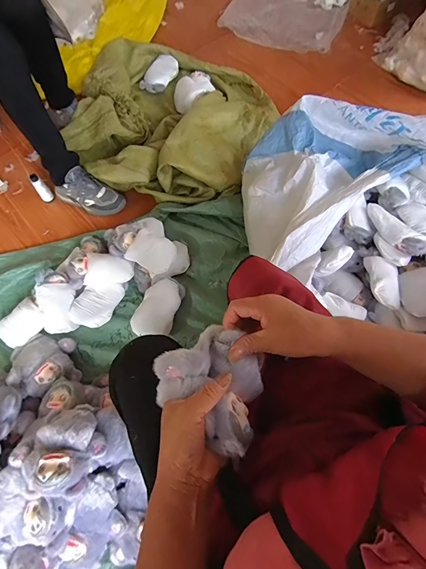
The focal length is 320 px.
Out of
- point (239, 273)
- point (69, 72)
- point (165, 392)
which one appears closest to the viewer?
point (165, 392)

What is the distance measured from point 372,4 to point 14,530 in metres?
2.173

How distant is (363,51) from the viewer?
1374 millimetres

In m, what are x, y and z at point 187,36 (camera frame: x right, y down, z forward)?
(-0.116, -1.138, 1.435)

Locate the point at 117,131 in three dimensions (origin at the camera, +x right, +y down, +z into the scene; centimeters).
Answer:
(-33.3, -53.9, 110.9)

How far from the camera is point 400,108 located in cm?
129.6

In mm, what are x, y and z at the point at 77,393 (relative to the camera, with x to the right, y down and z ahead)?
(-324, 259, 779)

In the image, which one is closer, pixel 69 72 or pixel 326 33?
pixel 69 72

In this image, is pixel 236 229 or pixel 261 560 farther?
pixel 236 229

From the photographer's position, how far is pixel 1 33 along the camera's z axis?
0.741 m

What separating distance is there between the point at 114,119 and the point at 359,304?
3.253ft

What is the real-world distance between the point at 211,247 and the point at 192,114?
45.5cm

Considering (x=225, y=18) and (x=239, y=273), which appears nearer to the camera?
(x=239, y=273)

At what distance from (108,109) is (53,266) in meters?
0.573

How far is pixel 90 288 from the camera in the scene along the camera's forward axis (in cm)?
92.5

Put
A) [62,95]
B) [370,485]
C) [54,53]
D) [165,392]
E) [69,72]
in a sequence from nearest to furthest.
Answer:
[370,485]
[165,392]
[54,53]
[62,95]
[69,72]

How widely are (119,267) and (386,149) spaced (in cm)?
81.7

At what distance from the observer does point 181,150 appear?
98.1cm

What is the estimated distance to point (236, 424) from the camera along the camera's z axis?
34.8 cm

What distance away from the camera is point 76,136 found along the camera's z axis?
1.143 meters

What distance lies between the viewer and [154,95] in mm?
1276

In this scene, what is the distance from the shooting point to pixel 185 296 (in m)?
0.948

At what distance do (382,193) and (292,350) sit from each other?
0.759 m
